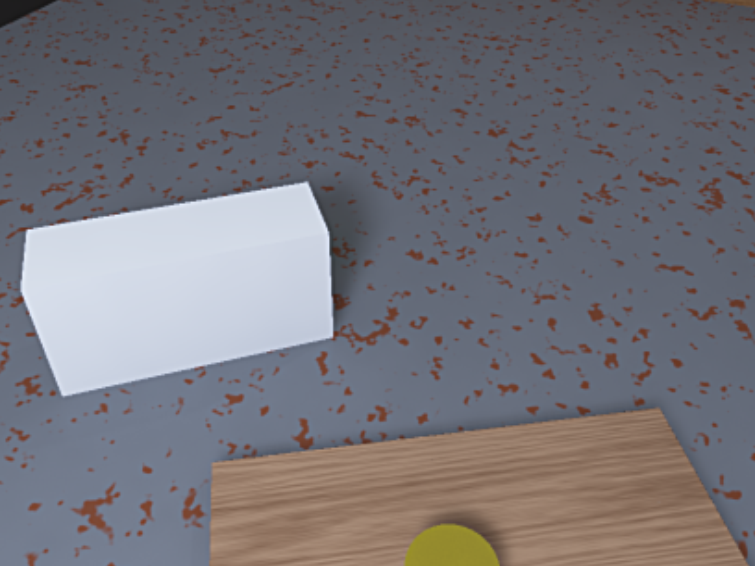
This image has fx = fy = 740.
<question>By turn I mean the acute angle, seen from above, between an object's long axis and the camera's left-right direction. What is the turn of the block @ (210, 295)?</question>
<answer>About 17 deg.</answer>
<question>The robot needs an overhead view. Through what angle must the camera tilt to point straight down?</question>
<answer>About 48 deg.</answer>
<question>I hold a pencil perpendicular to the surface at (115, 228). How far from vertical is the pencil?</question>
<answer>About 0 deg.</answer>
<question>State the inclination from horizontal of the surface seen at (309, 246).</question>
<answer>About 89 deg.</answer>
